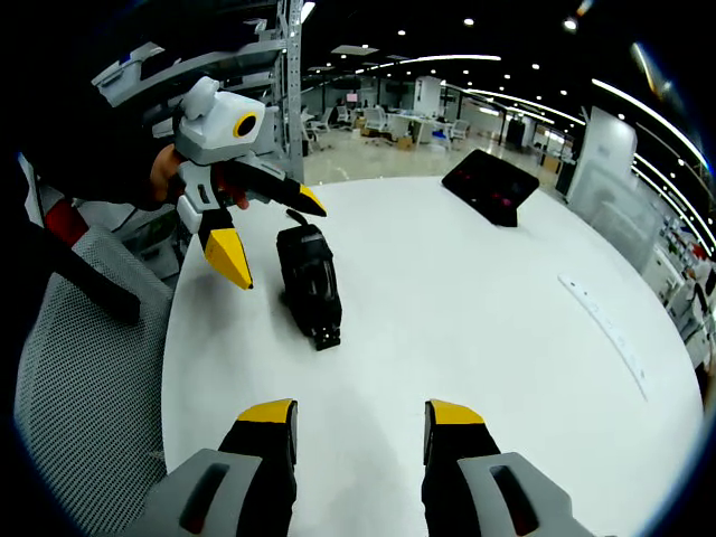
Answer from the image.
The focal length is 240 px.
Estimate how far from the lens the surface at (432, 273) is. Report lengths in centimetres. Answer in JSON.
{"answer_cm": 29.7}
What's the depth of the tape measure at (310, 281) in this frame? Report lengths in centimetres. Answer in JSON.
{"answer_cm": 20.0}
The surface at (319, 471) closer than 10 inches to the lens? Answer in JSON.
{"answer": true}
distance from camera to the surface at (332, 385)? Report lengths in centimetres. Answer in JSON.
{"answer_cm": 18.9}
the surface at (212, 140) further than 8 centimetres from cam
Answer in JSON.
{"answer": true}
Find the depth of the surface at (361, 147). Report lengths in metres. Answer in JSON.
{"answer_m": 3.466}
